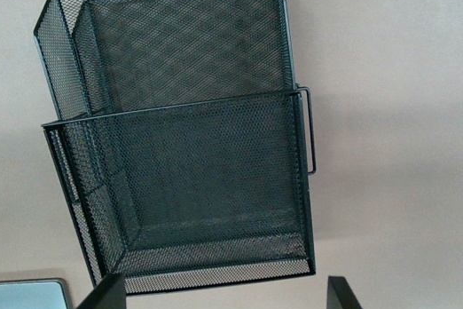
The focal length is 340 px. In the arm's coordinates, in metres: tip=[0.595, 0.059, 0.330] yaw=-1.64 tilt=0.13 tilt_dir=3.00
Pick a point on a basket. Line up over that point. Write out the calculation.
Basket: at (177, 145)
Spot straight below the gripper: (244, 145)
Gap right in the image ~ -0.092 m
Gap up in the image ~ 0.002 m
Image right, in the arm's axes = (cos(yaw), sin(yaw)) = (cos(-1.64), sin(-1.64)) = (-0.069, -0.998)
Image up, in the arm's axes = (-sin(yaw), cos(yaw)) = (0.998, -0.069)
Move = gap right * image right + gap up * image up = -0.092 * (-0.069, -0.998) + 0.002 * (0.998, -0.069) = (0.008, 0.092) m
Target = tip + move = (0.595, 0.059) + (0.008, 0.092) = (0.603, 0.151) m
Length of the move = sqrt(0.008**2 + 0.092**2) = 0.092 m
Lined up to begin with (within 0.02 m)? 0.092 >= 0.02, so no
